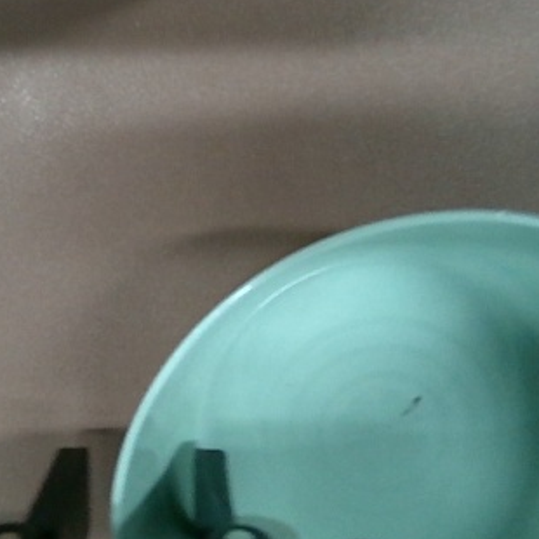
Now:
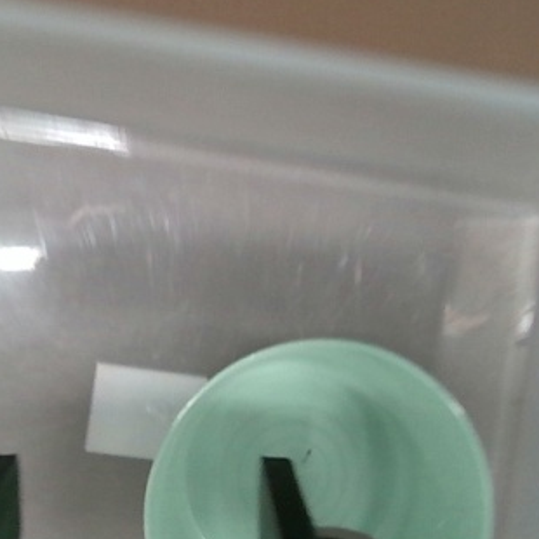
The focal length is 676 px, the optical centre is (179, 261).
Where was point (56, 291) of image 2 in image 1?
out of view
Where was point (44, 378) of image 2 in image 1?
out of view
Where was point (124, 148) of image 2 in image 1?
out of view
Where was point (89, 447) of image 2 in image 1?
out of view
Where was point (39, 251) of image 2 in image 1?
out of view
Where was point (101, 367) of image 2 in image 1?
out of view
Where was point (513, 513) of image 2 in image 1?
out of view
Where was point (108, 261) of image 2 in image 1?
out of view
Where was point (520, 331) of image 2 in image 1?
out of view
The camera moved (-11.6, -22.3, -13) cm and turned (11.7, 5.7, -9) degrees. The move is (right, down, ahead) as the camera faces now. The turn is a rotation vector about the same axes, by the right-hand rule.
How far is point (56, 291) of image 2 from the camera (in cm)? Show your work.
Same point in image 1: out of view, so can't triangulate
Depth ≈ 27.2 cm
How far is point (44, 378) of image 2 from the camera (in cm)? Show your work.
Same point in image 1: out of view, so can't triangulate
Depth ≈ 27.2 cm
